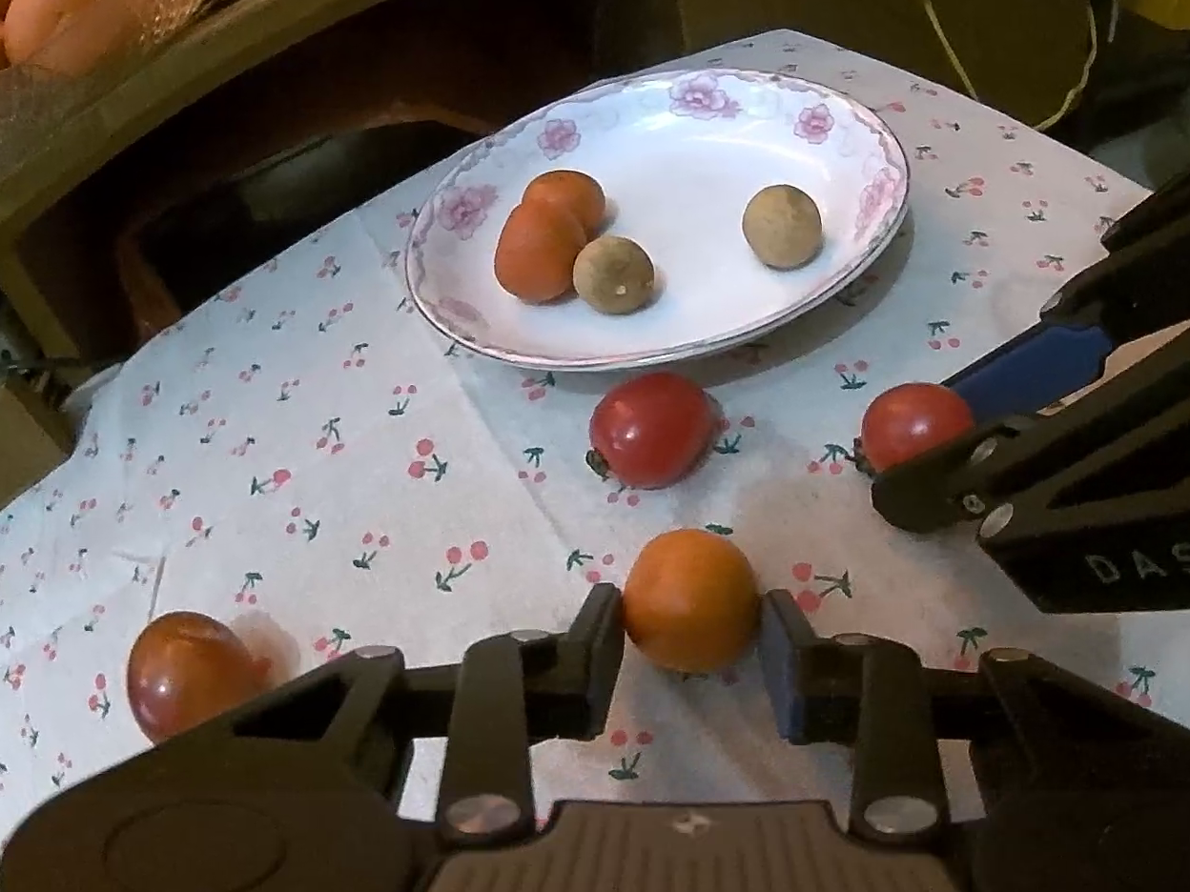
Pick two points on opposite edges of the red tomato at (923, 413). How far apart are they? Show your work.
True size ~ 2.8 cm
Edges: (860, 445), (959, 396)
Size in the image = sqrt((959 - 860)**2 + (445 - 396)**2) = 110 px
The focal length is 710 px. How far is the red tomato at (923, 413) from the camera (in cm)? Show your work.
Distance from the camera = focal length * true size / size in the image = 710 * 2.8 / 110 = 18.1 cm
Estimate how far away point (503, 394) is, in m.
0.23
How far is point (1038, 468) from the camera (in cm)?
10.7
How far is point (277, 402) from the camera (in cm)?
25.1
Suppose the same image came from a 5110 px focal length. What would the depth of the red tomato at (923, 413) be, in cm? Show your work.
Distance from the camera = focal length * true size / size in the image = 5110 * 2.8 / 110 = 130.1 cm
